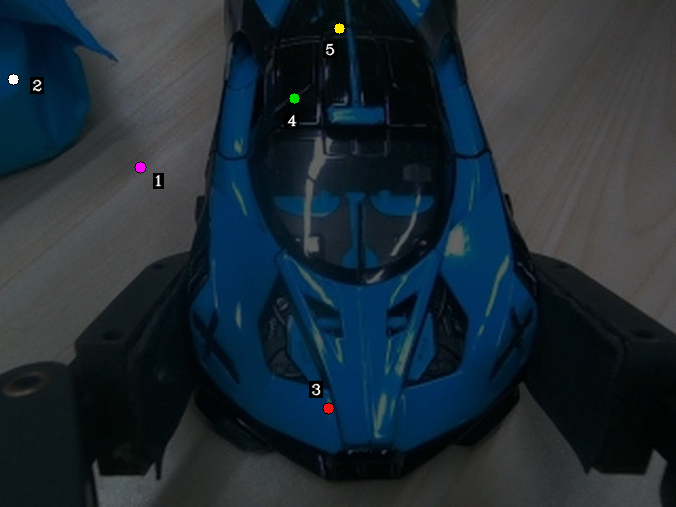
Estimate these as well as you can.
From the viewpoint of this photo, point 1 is 12.7 cm away.
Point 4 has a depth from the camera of 9.1 cm.
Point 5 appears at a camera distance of 9.9 cm.
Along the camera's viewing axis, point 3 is 7.3 cm out.
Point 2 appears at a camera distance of 10.4 cm.
